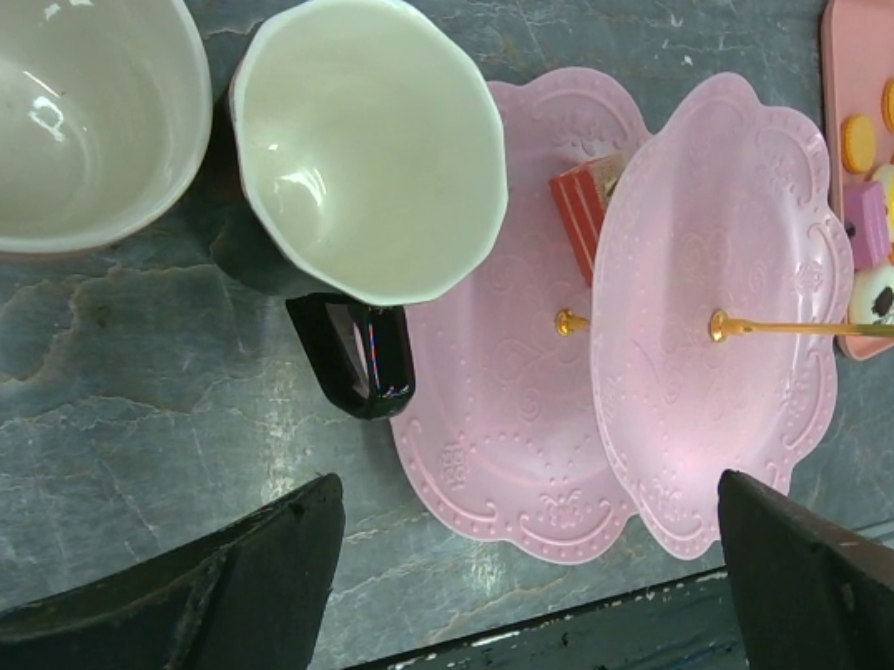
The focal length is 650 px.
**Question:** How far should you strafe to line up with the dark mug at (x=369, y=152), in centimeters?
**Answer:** Left by 5.7 centimeters.

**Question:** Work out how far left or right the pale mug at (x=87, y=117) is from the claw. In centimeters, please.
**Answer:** Left by 15.0 centimeters.

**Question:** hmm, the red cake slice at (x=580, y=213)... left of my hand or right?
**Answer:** Right.

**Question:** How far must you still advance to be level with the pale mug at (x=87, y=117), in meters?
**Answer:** 0.133 meters.

